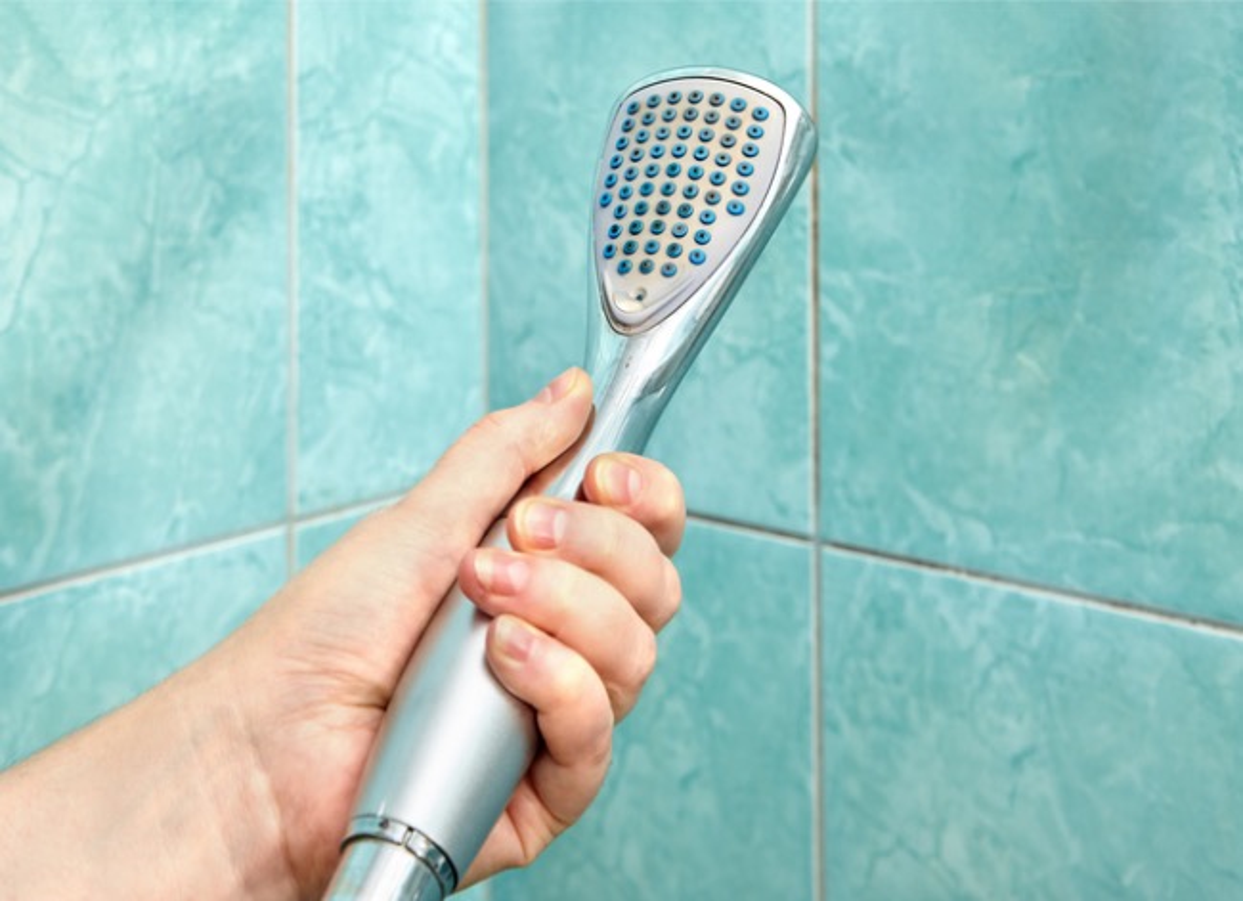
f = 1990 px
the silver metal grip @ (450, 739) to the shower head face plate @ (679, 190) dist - 16 cm
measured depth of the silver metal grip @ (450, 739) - 45 cm
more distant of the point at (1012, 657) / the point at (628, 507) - the point at (1012, 657)
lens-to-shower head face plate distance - 52 cm
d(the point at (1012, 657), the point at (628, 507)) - 15 cm
